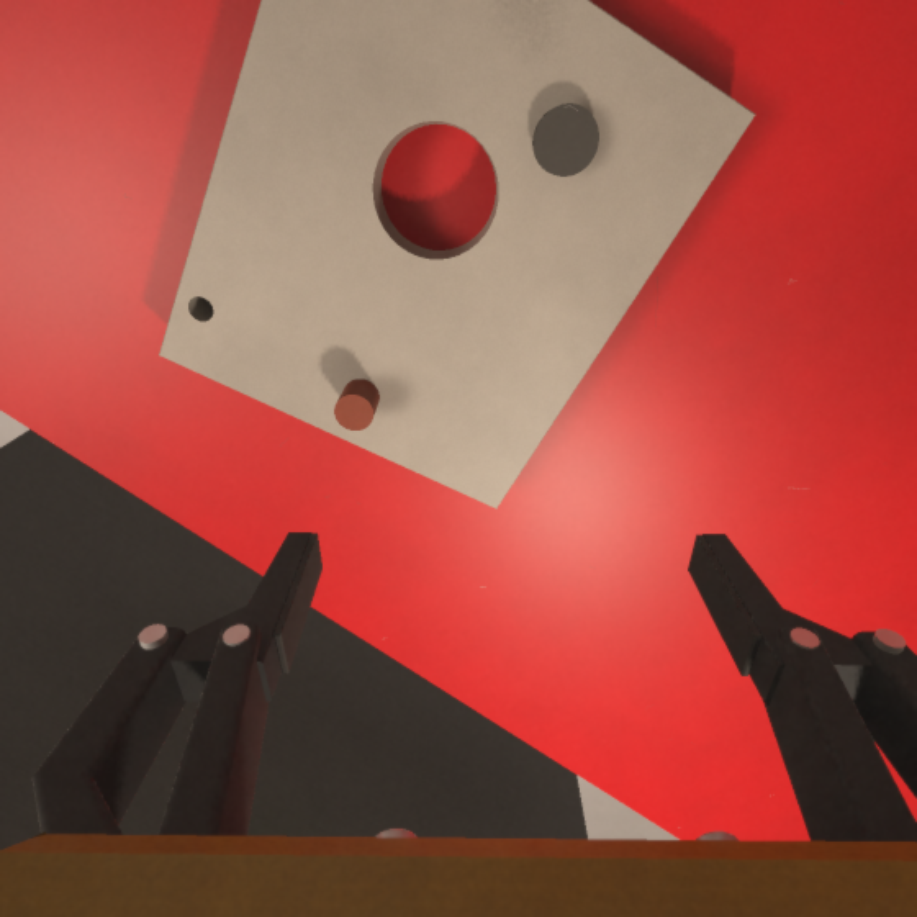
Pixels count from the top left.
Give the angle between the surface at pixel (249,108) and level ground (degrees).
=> 0°
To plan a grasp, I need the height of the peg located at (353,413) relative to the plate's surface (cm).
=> 1.9cm
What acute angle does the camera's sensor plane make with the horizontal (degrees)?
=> 28°
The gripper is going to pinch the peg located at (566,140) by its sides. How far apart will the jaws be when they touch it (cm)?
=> 2.3cm
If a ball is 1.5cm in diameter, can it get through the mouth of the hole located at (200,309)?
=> no
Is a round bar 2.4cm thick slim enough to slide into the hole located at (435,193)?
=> yes
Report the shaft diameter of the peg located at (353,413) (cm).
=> 1.6cm
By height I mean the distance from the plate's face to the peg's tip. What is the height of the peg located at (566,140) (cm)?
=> 0.7cm
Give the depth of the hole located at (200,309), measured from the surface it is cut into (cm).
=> 1.7cm
